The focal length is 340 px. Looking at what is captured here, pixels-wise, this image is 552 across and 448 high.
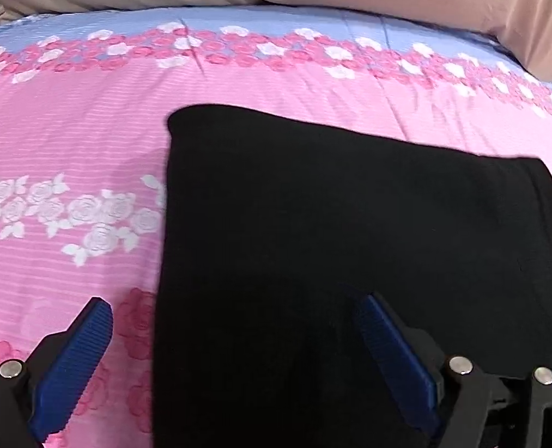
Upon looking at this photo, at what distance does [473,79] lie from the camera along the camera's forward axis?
0.44 metres

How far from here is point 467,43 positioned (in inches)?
20.55

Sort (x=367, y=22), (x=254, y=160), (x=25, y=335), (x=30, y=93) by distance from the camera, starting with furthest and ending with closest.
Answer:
(x=367, y=22) > (x=30, y=93) > (x=254, y=160) > (x=25, y=335)

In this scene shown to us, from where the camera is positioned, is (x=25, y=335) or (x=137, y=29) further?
(x=137, y=29)

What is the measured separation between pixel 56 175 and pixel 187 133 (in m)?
0.12

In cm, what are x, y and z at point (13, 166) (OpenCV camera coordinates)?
(-23.0, -4.8, 22.7)

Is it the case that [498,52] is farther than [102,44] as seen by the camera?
Yes

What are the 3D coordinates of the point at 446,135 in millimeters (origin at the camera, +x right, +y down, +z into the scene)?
(196, -96, 337)

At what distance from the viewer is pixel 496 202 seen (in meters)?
0.25

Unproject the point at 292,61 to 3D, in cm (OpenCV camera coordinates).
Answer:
(2.4, -19.9, 38.2)

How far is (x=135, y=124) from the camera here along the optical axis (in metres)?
0.28

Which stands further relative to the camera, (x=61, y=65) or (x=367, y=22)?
(x=367, y=22)

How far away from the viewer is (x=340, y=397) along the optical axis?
0.15 metres

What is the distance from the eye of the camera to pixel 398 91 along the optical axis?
0.38 meters

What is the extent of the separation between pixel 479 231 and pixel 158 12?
542mm

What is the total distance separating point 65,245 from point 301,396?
17.5cm

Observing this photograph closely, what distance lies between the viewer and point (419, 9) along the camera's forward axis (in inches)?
18.05

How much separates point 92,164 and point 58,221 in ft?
0.20

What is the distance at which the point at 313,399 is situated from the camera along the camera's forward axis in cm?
15.0

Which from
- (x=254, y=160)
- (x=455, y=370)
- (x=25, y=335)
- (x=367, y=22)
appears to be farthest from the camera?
(x=367, y=22)

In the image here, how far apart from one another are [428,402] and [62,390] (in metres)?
0.10

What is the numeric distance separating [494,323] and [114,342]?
0.24 m

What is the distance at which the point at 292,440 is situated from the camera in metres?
0.14
